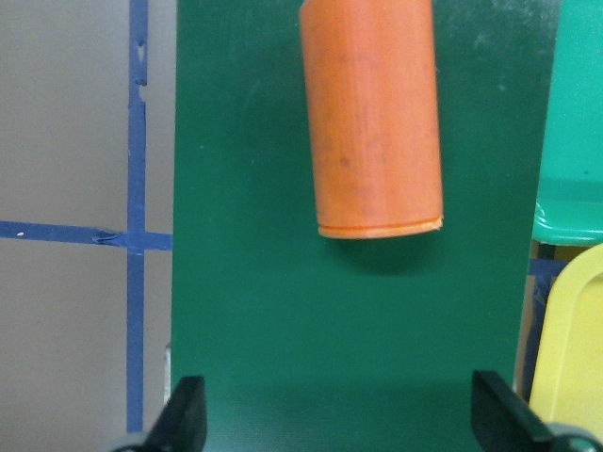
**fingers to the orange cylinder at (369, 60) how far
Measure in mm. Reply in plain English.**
The separation between the fingertips and the orange cylinder measures 112 mm.

